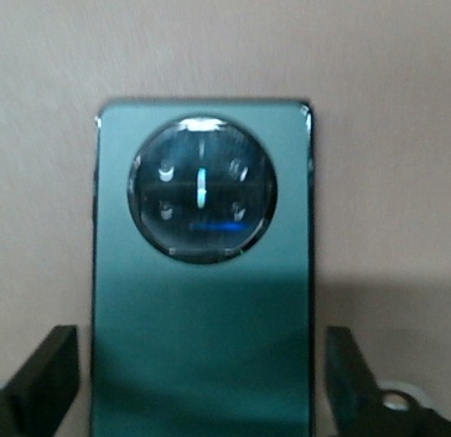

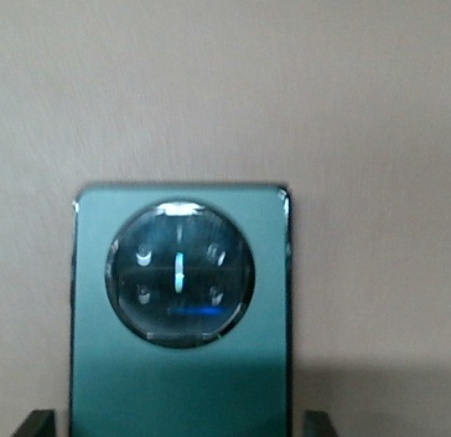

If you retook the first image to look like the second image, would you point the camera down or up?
up

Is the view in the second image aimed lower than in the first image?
no

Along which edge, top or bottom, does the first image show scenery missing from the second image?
bottom

